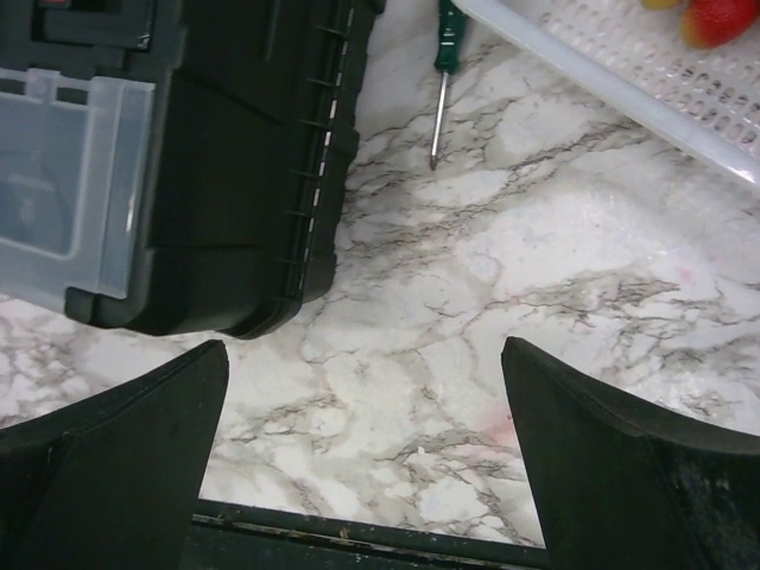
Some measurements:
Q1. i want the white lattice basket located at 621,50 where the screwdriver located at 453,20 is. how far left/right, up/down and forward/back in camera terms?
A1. Left 11.7 cm, up 3.3 cm and forward 2.1 cm

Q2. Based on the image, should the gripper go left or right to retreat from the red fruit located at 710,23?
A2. Left

